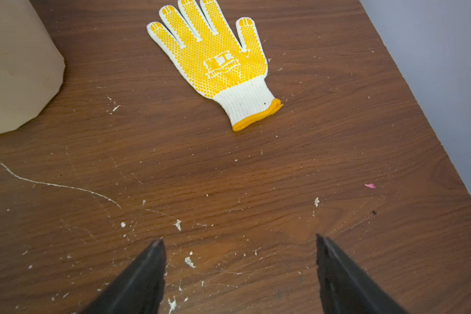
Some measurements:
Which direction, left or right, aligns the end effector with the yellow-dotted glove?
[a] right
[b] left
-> b
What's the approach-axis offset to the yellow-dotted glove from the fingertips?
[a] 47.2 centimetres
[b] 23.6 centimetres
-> b
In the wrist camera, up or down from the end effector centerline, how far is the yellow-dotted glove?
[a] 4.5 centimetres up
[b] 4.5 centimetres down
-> a
